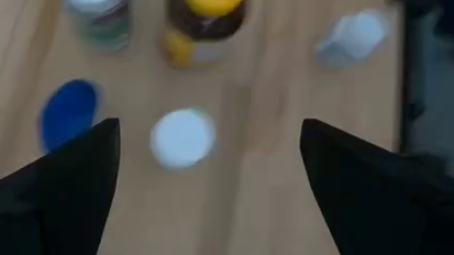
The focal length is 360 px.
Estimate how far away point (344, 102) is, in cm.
45.6
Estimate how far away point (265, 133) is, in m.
0.433
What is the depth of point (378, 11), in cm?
49.5
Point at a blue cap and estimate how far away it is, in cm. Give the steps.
Location: (69, 115)
Endpoints: (40, 128), (97, 95)
Apparent span = √((97 − 40)² + (128 − 95)²) = 66 px
Real span ≈ 5.1 cm
Distance from the camera = focal length × real span ÷ apparent span = 360 × 5.1 ÷ 66 = 27.8 cm
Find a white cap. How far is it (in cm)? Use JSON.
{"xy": [183, 139], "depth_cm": 28.3}
